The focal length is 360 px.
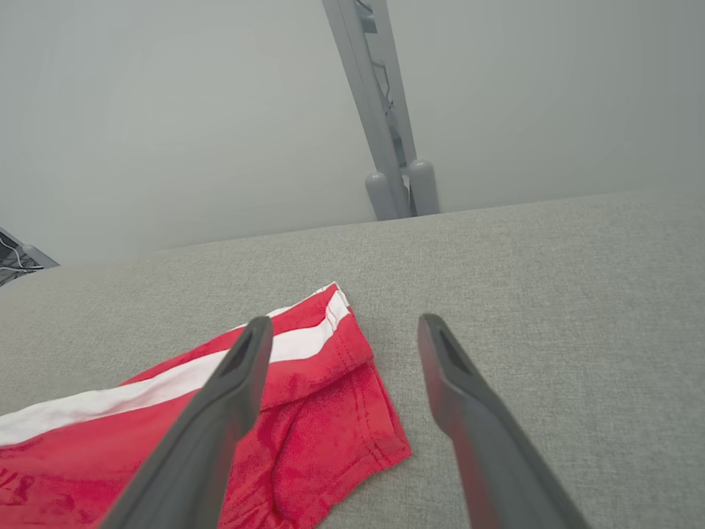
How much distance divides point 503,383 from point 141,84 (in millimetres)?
629

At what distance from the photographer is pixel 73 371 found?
322 millimetres

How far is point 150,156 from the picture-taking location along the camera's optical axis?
0.64 meters

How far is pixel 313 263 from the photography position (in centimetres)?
32.2

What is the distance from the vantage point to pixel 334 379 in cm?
19.3

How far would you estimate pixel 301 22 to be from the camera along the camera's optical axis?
0.46 meters

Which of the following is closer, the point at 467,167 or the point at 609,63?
the point at 609,63

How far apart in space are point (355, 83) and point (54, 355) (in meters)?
0.48

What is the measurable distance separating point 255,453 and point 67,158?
0.74 meters

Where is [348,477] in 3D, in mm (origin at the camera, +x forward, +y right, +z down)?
(180, -2, 112)

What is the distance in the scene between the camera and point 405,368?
22.0cm

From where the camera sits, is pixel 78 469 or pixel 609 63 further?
pixel 609 63

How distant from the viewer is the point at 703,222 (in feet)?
0.77

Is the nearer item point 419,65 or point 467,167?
point 419,65

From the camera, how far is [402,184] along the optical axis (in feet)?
2.00

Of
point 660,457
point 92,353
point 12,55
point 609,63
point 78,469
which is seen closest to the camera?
point 660,457

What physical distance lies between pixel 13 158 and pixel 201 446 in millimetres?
906

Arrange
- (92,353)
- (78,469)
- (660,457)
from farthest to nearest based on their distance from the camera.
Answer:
(92,353), (78,469), (660,457)

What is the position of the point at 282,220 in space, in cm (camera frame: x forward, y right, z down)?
(71.1, -13.8, -8.4)

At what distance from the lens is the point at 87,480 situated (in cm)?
19.6

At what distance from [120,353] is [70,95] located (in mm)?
494

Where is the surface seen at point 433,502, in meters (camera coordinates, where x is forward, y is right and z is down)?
(0.167, 0.040, 0.116)

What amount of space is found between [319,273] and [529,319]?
0.16 meters
